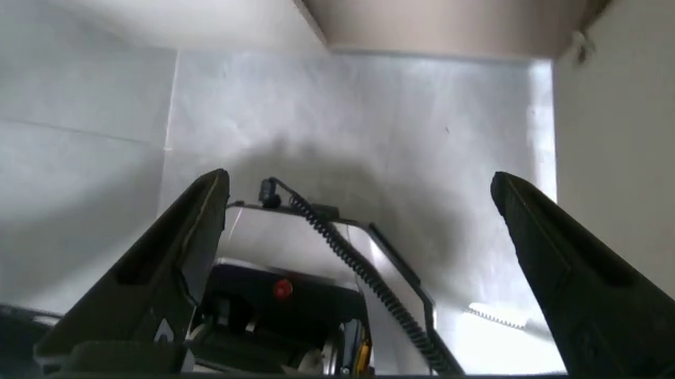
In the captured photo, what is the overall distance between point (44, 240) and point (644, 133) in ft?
2.995

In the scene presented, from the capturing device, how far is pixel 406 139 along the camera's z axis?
2.463 feet

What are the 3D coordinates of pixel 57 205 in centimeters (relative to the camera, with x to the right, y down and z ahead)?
(-52.4, 3.0, 64.6)

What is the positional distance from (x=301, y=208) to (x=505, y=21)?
1.285ft

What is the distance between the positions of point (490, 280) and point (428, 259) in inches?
5.14

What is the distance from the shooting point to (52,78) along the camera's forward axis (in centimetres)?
59.9

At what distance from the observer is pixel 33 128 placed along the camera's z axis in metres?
0.587

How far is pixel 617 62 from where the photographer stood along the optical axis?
1.321ft

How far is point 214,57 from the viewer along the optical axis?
0.845 metres

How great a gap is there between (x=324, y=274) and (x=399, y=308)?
0.125 meters

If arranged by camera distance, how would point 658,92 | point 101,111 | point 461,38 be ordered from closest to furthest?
point 658,92 → point 461,38 → point 101,111

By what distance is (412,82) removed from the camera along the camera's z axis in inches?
29.09

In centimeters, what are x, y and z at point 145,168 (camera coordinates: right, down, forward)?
(-46.0, -5.2, 83.2)

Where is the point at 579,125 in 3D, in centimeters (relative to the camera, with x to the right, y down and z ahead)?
(34.7, -9.2, 49.7)

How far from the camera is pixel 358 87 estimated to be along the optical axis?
76.6 cm

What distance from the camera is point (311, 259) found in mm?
544

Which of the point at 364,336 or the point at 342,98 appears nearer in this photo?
the point at 364,336

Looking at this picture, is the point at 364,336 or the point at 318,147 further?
the point at 318,147

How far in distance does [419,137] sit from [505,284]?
0.354 meters

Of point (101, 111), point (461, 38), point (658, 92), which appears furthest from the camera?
point (101, 111)

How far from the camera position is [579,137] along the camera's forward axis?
19.60 inches

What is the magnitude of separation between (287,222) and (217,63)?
1.665ft
